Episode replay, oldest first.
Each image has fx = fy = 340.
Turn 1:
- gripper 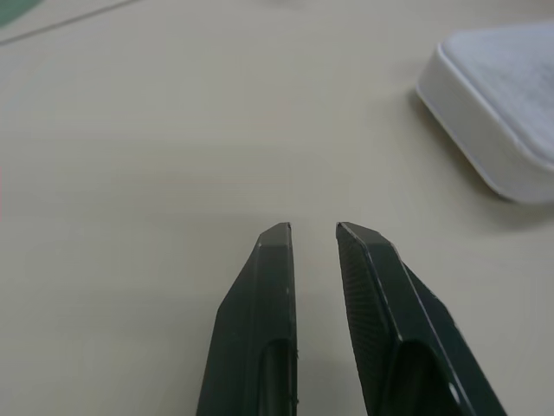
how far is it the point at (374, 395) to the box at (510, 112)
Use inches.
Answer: 4.6 in
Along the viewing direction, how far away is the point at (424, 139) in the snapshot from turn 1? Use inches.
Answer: 6.3 in
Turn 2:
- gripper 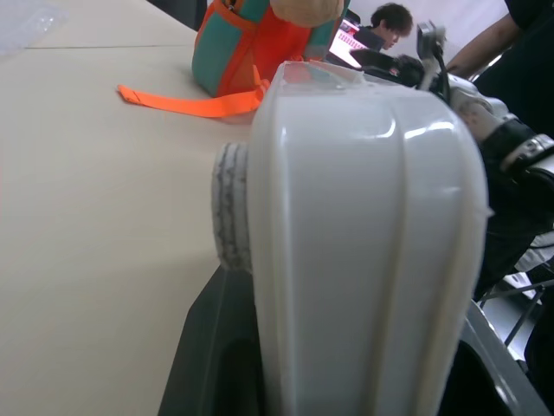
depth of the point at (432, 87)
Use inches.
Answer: 15.0 in
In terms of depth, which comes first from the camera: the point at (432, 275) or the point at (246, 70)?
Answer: the point at (432, 275)
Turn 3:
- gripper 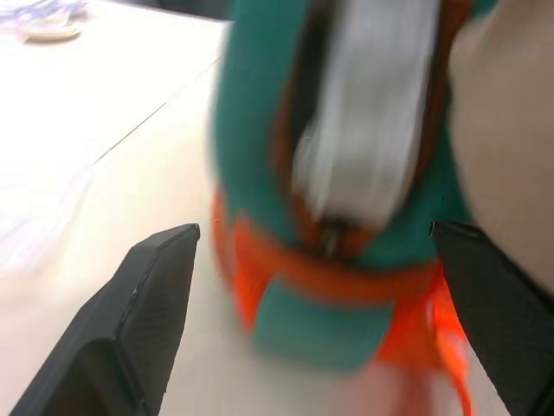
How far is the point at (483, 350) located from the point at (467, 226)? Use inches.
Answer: 1.1 in
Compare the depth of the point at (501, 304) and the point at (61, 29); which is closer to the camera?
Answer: the point at (501, 304)
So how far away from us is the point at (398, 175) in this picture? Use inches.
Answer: 3.1 in
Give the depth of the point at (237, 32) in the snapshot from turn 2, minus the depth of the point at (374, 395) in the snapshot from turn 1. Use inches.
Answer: 13.1 in
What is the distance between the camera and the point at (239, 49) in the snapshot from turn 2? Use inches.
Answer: 16.0 in
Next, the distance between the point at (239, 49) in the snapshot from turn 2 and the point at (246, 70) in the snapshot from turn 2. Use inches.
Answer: 1.0 in
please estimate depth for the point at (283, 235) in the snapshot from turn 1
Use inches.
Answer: 3.2 in
